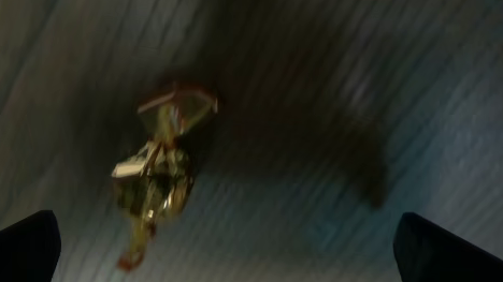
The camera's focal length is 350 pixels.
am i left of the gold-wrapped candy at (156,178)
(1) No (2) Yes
(1) No
